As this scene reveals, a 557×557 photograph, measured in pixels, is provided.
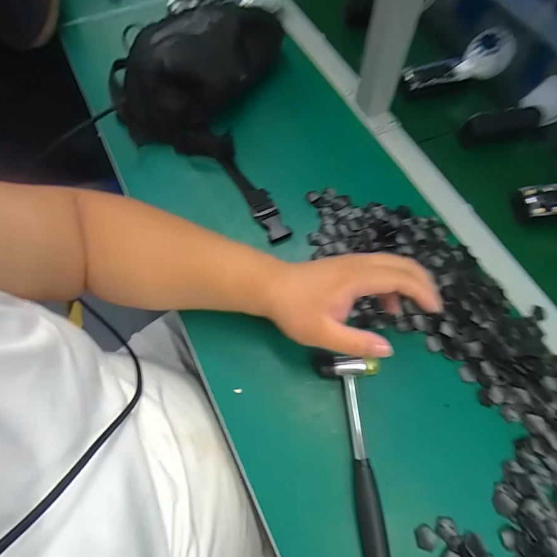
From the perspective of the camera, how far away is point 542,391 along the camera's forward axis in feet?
1.187

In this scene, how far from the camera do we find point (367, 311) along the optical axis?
0.407 m

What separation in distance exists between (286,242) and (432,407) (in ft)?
0.796

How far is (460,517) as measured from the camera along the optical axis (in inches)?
12.92

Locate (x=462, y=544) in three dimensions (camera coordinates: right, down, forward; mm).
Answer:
(164, 236, 318)

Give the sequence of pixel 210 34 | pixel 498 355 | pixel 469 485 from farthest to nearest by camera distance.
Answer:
pixel 210 34, pixel 498 355, pixel 469 485

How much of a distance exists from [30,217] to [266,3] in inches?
19.80

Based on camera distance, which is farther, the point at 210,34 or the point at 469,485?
the point at 210,34

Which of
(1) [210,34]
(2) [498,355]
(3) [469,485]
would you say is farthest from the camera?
(1) [210,34]

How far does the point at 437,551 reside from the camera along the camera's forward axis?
1.050 feet

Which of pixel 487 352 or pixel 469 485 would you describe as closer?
pixel 469 485

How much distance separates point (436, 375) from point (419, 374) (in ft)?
0.057

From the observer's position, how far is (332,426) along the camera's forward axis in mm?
362

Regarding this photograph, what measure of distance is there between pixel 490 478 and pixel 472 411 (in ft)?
0.201

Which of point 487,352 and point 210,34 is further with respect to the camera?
point 210,34

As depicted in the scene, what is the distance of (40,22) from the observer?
531 mm

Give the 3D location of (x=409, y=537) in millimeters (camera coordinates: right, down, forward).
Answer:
(119, 233, 325)

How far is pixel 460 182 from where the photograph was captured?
0.542 metres

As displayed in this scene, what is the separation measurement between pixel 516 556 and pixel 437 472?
88 mm

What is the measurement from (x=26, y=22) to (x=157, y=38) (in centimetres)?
23.6

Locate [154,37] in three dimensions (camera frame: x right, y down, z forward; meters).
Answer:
(-0.151, -0.297, 0.457)

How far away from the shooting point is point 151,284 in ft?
1.245

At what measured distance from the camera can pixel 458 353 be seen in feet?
1.260
